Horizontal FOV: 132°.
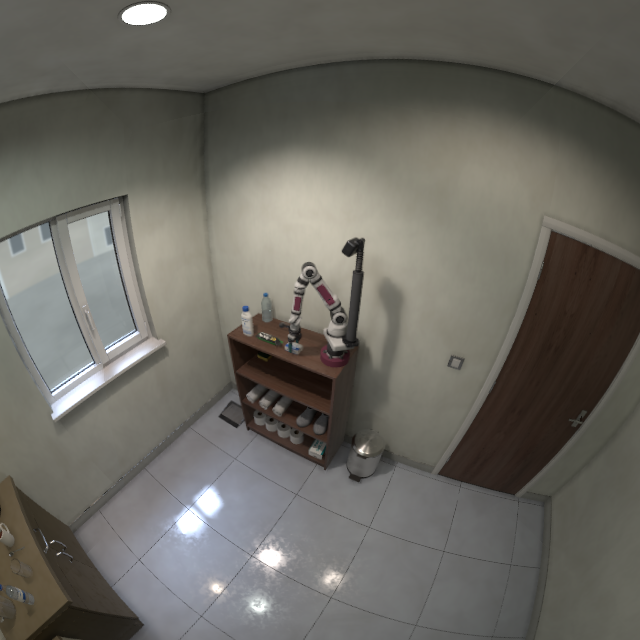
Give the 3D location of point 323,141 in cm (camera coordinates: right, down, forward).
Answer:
(1.8, -93.7, 125.5)

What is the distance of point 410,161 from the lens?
1115 millimetres

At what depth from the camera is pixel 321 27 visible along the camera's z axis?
63.8 cm

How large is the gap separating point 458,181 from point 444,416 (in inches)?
56.42

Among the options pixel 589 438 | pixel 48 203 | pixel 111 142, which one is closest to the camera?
pixel 48 203

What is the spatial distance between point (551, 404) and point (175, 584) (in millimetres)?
2677

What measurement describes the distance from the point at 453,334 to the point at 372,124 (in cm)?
117.1

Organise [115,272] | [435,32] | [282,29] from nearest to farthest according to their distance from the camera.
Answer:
1. [435,32]
2. [282,29]
3. [115,272]

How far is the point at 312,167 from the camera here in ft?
4.445

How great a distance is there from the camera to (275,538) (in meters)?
1.493

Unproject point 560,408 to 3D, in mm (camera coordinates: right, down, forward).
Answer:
(1491, 549, 1208)

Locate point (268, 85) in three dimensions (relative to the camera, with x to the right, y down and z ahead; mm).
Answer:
(-301, -1371, 1202)

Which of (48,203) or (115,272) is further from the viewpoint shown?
(115,272)

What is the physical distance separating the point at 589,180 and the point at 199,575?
3.092 metres

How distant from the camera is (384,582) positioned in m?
1.207

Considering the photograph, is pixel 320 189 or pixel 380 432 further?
pixel 380 432

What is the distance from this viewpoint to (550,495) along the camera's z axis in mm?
1456

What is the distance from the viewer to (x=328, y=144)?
1252 mm

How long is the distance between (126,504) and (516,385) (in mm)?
2900

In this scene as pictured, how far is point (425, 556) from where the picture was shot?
1.343 m

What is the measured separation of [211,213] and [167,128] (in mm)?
725

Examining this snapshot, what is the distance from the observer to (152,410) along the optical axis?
184.7 cm

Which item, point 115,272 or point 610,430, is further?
point 115,272
